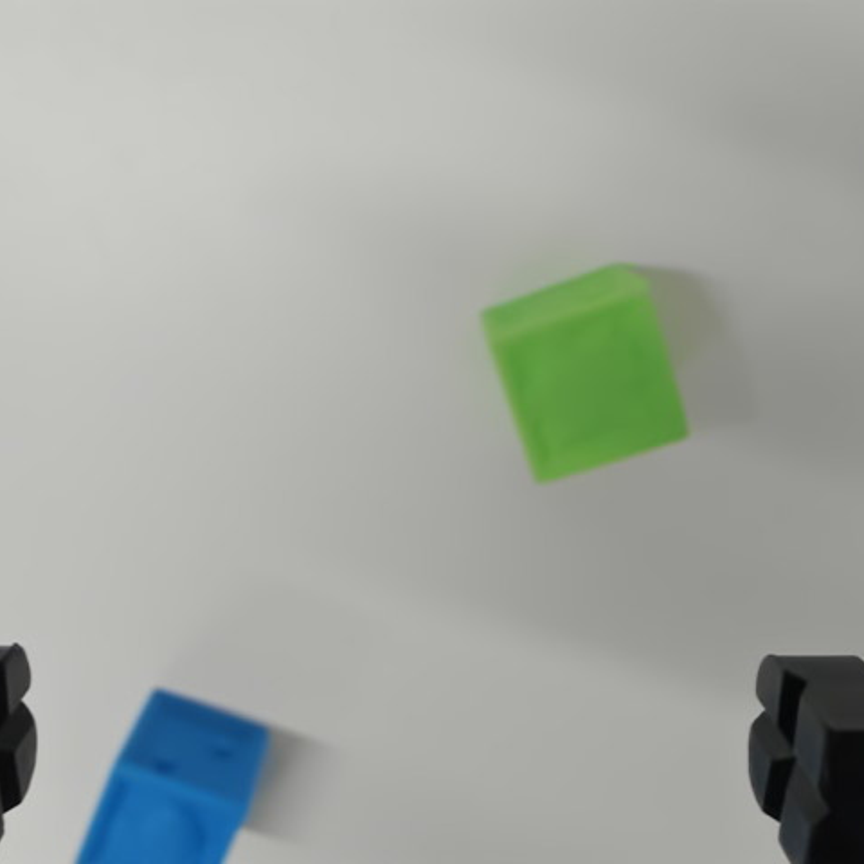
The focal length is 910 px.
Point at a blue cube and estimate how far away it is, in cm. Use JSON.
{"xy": [184, 778], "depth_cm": 35.8}
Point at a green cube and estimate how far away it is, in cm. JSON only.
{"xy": [580, 350], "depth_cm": 30.4}
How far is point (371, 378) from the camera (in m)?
0.358
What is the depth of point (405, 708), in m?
0.398
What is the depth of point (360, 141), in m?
0.333
